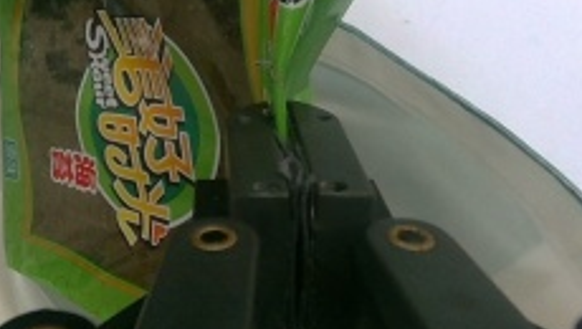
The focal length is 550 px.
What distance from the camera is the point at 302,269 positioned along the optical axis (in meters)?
0.084

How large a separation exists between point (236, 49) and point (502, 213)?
14.4cm

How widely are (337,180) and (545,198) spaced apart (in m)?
0.118

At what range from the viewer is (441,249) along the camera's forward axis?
0.072 meters

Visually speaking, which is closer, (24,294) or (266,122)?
(266,122)

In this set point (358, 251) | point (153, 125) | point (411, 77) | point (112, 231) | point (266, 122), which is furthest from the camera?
point (411, 77)

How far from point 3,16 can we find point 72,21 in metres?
0.036

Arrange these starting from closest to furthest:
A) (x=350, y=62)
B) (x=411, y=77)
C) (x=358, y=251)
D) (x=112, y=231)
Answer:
(x=358, y=251) < (x=112, y=231) < (x=411, y=77) < (x=350, y=62)

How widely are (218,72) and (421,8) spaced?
28.6cm

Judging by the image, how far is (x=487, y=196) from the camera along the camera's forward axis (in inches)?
8.51

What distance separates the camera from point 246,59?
10.8 centimetres

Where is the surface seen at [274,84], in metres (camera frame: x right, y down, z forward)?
(-0.003, -0.015, 0.101)

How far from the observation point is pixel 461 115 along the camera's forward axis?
0.179 m

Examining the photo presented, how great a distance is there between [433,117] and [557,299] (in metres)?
0.075

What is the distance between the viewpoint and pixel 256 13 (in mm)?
102

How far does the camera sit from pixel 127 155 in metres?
0.143

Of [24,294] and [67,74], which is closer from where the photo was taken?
[67,74]

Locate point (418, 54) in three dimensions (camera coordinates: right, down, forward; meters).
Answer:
(0.079, -0.070, 0.350)

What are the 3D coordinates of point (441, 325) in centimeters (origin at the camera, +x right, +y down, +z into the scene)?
(1.5, 1.6, 5.9)

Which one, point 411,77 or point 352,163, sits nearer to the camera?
point 352,163

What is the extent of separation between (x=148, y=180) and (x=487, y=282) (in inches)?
3.71

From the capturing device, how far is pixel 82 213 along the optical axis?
0.536 ft

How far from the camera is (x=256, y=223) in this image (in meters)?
0.078
